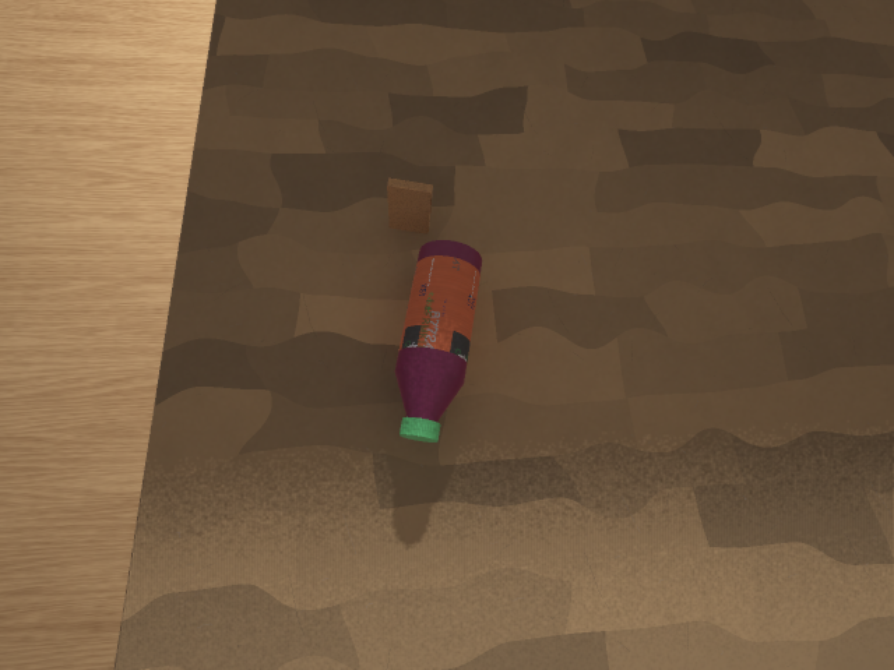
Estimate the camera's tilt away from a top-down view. 20°
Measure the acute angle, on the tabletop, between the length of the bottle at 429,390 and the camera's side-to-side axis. 81°
